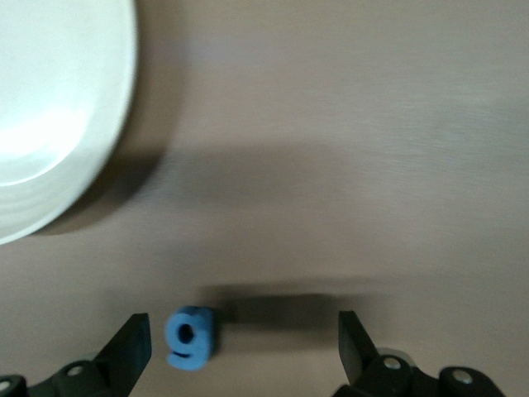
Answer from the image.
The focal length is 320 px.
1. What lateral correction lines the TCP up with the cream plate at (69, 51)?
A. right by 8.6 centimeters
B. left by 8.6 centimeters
B.
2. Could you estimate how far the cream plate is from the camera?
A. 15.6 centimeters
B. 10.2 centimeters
A.
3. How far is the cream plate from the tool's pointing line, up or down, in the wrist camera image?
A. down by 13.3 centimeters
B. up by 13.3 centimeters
B.
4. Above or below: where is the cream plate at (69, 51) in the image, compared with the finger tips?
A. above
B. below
A.
